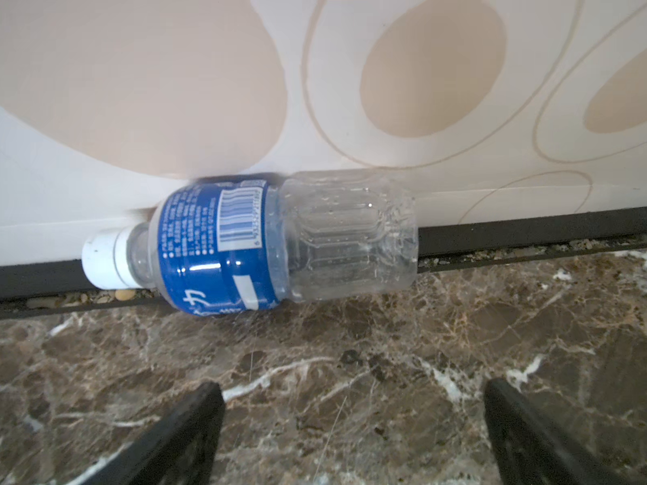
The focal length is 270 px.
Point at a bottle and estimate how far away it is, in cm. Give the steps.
Location: (244, 245)
Endpoints: (82, 261), (417, 228)
Size in pixels = √((417 − 82)² + (261 − 228)²) = 337 px
Real size ≈ 16.1 cm
Depth = focal length × real size ÷ size in pixels = 270 × 16.1 ÷ 337 = 12.9 cm
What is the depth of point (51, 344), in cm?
14.8
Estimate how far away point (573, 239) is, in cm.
21.4
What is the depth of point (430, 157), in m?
0.151
